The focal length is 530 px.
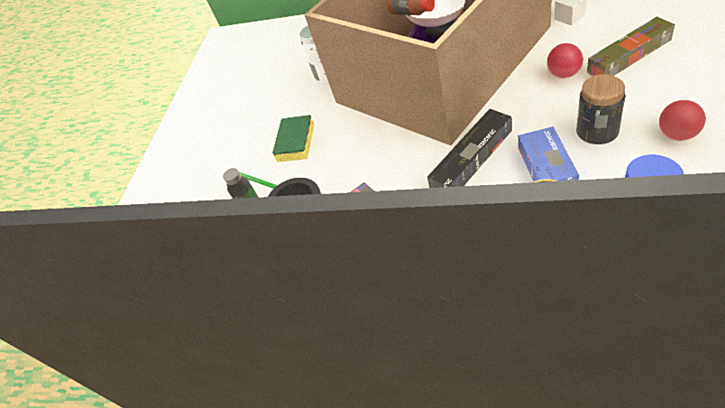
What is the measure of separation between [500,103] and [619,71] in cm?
23.3

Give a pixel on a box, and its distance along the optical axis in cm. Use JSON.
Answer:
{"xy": [546, 155], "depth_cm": 88.0}

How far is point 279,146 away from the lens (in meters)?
1.065

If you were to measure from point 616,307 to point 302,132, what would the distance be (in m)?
0.707

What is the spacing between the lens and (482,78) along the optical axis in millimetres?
990

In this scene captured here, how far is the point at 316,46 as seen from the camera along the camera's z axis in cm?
104.0

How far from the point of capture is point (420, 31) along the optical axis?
1.204m

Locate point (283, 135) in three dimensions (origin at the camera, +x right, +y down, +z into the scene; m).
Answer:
(-0.163, -0.140, 1.082)

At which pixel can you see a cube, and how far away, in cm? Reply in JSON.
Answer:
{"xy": [570, 8], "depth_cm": 110.0}

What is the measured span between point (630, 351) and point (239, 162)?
0.799 metres

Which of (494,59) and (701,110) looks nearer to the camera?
(701,110)

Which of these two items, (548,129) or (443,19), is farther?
(443,19)

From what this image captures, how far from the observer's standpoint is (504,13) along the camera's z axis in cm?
95.7

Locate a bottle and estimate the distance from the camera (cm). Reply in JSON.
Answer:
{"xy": [409, 3], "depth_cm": 105.4}

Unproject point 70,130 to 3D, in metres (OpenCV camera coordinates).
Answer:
(-1.431, -0.360, 2.589)

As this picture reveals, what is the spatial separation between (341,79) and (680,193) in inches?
30.52

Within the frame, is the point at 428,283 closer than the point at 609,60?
Yes

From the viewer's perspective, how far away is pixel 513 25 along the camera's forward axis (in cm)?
100.4

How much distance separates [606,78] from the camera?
86.0 centimetres

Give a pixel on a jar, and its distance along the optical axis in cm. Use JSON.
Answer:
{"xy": [601, 109], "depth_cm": 84.6}

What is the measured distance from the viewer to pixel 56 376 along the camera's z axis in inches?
67.17
